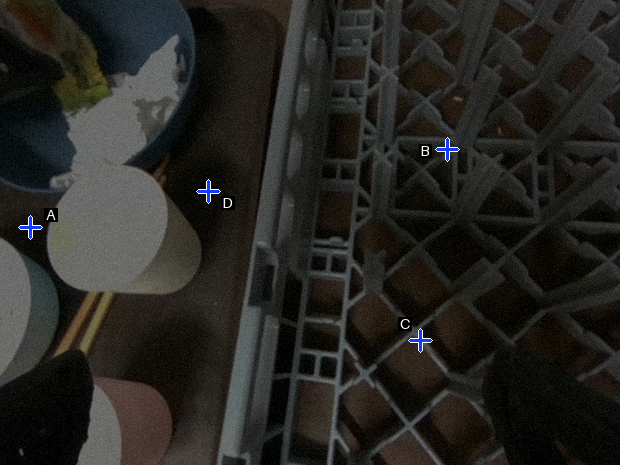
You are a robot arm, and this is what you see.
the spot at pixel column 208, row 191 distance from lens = 32.6 cm
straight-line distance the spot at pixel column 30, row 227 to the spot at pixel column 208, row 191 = 16.1 cm
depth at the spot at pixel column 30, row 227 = 34.0 cm
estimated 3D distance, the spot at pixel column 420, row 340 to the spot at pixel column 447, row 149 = 13.3 cm
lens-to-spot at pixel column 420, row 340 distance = 27.0 cm
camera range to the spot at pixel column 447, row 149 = 30.1 cm
